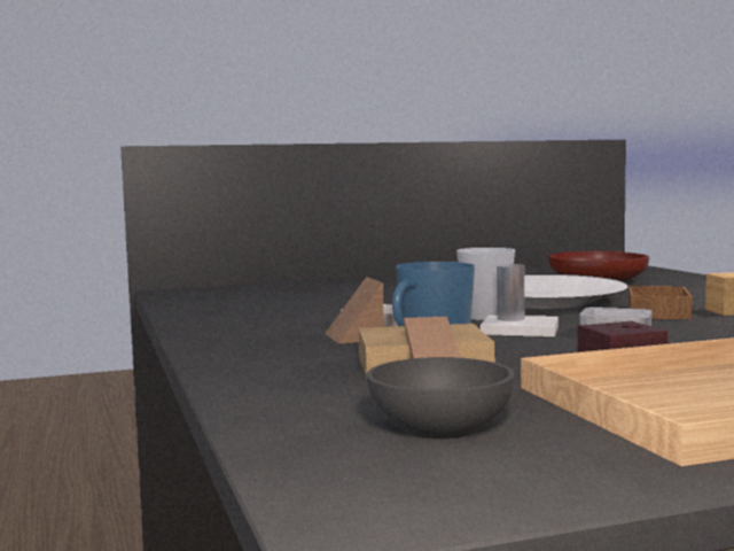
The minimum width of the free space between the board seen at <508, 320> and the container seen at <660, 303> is 11.2 centimetres.
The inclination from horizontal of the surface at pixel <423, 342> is 19 degrees.
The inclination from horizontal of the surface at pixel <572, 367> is 90 degrees.
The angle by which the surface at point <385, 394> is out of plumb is 7 degrees.
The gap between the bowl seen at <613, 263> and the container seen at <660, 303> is 18.7 centimetres.
